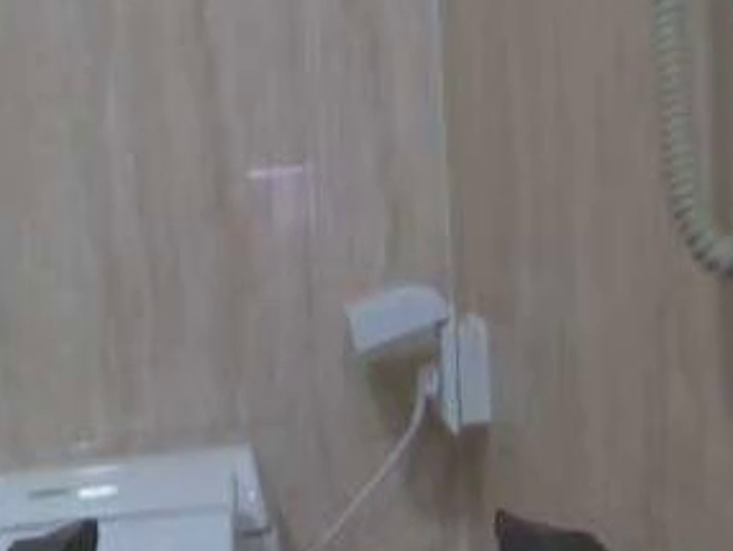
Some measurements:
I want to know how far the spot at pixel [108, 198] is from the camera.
37.2 inches
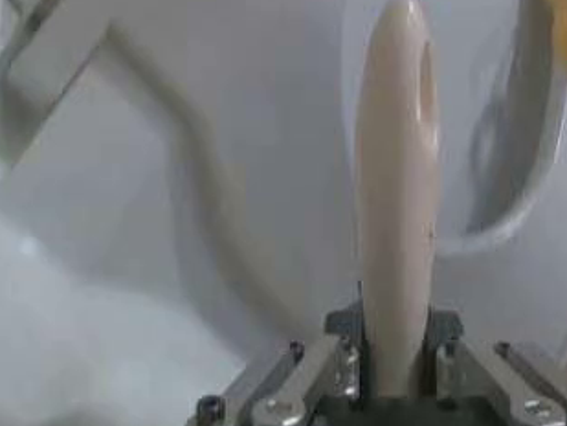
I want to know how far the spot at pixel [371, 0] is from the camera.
15.0 inches
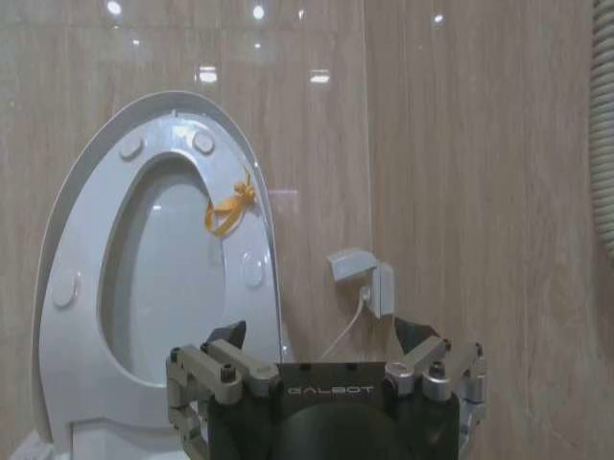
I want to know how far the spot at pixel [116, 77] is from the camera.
30.8 inches
